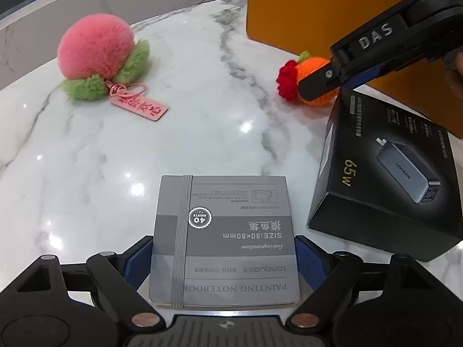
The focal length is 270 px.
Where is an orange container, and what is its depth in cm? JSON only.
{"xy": [316, 17], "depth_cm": 24.0}
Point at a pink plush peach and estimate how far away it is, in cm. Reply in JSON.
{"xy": [98, 54], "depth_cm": 21.2}
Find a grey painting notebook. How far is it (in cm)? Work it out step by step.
Pixel: (223, 243)
Edge pixels: (153, 242), (294, 243)
Size in the image = √((294 - 153)² + (243 - 242)²) = 141 px
Physical size ≈ 7.0 cm
Distance = focal length · physical size / size in the image = 270 · 7.0 / 141 = 13.4 cm
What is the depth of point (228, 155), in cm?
20.5
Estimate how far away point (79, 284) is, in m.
0.080
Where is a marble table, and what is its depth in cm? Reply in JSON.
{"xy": [25, 170], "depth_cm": 19.7}
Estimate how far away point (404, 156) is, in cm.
13.5
